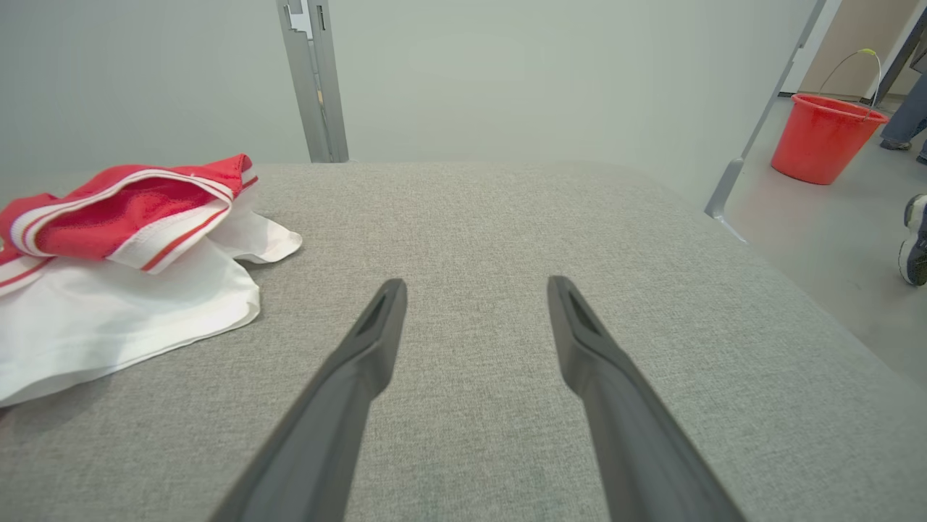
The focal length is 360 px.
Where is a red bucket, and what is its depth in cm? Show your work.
Pixel: (825, 138)
Endpoints: (815, 184), (843, 101)
Size in pixels = √((843 - 815)² + (184 - 101)²) = 88 px
Actual size ≈ 33.6 cm
Depth = focal length × actual size / size in pixels = 360 × 33.6 / 88 = 137.5 cm
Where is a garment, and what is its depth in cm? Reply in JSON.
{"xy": [124, 304], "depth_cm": 18.7}
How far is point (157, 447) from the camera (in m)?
0.153
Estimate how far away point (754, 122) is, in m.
0.846
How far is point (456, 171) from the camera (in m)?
0.408
